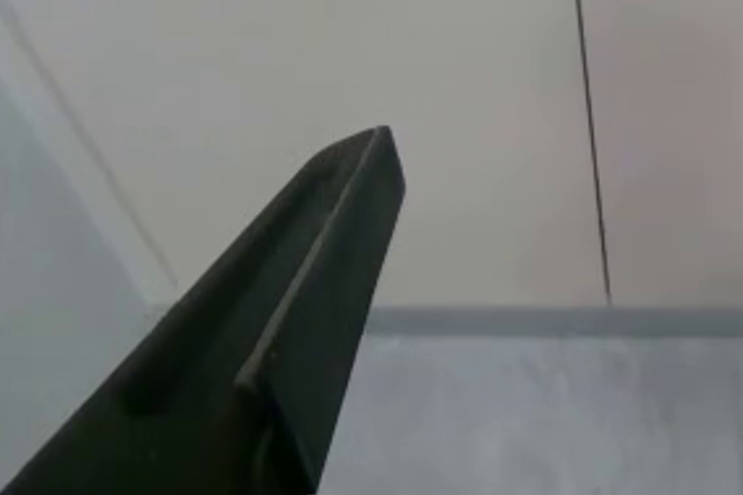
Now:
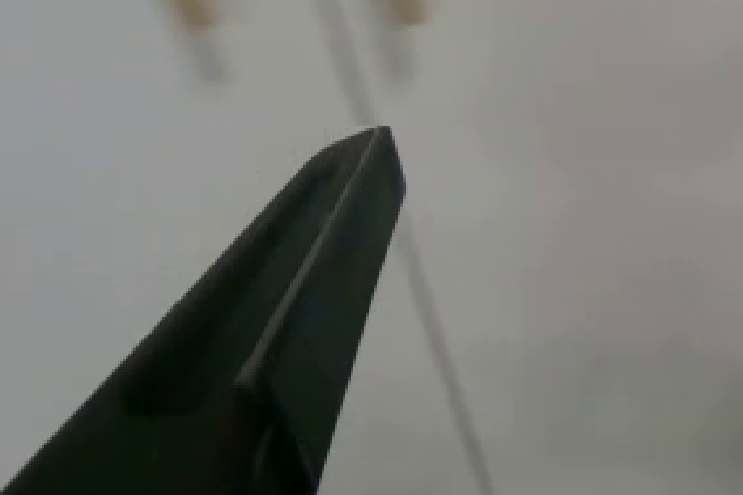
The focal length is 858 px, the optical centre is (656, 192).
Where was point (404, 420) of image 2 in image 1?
[554, 204]
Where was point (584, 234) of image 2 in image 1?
[718, 23]
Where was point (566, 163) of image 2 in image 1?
out of view
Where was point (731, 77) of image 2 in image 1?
out of view
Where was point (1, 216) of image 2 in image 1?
out of view
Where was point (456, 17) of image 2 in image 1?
out of view
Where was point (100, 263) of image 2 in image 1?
[358, 39]
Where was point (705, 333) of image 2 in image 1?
out of view
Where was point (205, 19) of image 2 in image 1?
out of view
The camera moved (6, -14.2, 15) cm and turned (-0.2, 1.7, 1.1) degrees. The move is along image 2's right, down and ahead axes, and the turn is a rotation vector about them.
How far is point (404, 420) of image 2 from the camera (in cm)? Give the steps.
In image 1: (554, 204)
Lens distortion: small
Corrected for the turn = (554, 204) rotated by (0.2, -1.7, -1.1) degrees = (528, 203)
Parallax in y = 203 − 420 = -217 px
Pixels from centre = 203 − 192 = 11 px
Depth = (focal length × move down − pixels from centre × move ahead) ÷ parallax = (858 × (-14.2) − 11 × 15) ÷ (-217) = (-12183.6 − 165) ÷ (-217) = -12348.6 ÷ (-217) = 56.9 cm
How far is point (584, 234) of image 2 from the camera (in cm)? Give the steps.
In image 1: (718, 23)
Lens distortion: small
Corrected for the turn = (718, 23) rotated by (0.2, -1.7, -1.1) degrees = (689, 19)
Parallax in y = 19 − 234 = -215 px
Pixels from centre = 19 − 192 = -173 px
Depth = (focal length × move down − pixels from centre × move ahead) ÷ parallax = (858 × (-14.2) − (-173) × 15) ÷ (-215) = (-12183.6 − (-2595)) ÷ (-215) = -9588.6 ÷ (-215) = 44.6 cm
